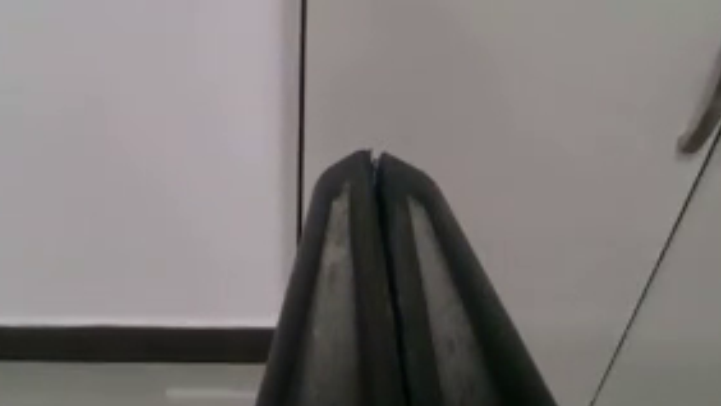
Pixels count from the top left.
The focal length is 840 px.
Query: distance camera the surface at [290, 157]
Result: approximately 526 millimeters
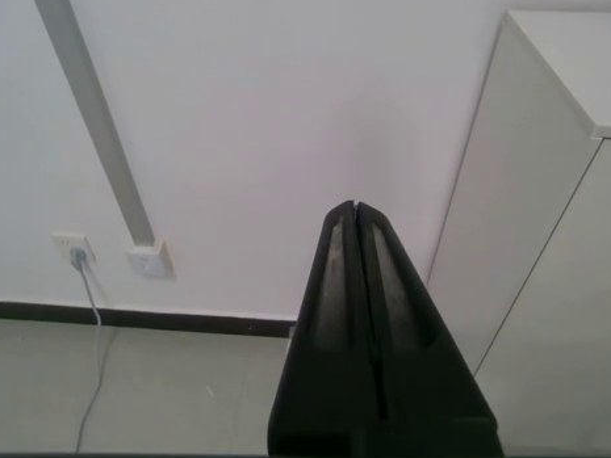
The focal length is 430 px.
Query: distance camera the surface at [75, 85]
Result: approximately 679 millimeters
